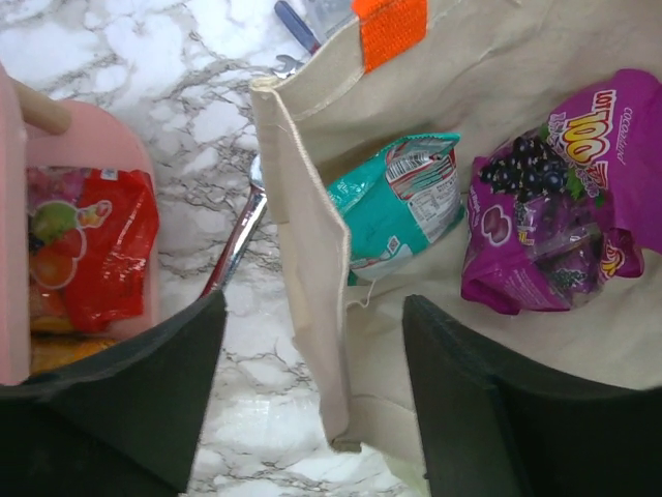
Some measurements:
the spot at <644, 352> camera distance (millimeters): 252
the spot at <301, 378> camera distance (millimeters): 404
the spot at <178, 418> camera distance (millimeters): 93
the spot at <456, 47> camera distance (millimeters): 232
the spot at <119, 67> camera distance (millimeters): 425
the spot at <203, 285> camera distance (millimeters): 413
